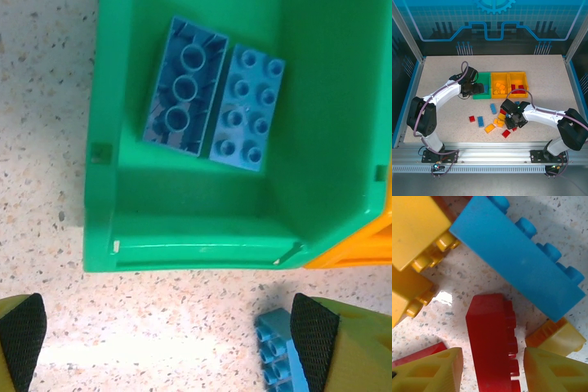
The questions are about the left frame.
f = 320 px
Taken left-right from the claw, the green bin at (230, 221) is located 1.3 in to the right.
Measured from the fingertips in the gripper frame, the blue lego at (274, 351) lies 2.6 in to the right, 3.9 in down and 2.5 in forward.
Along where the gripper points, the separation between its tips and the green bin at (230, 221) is 3.4 in.
